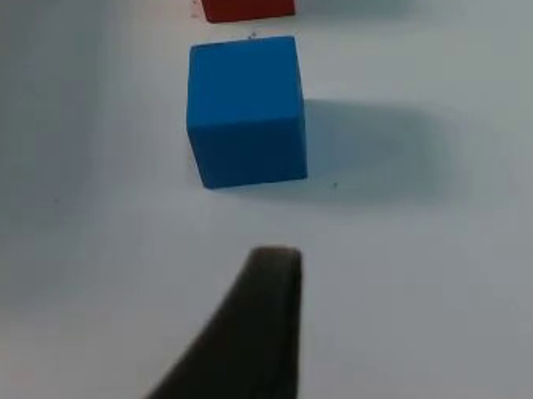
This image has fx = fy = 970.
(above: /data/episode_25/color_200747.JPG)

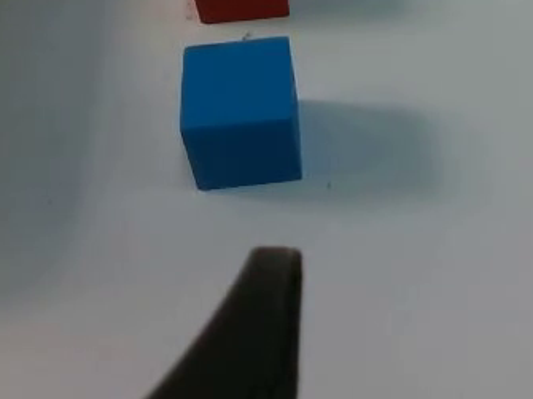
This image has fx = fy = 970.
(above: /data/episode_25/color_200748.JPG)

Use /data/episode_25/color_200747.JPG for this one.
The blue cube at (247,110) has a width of 4.9 cm.
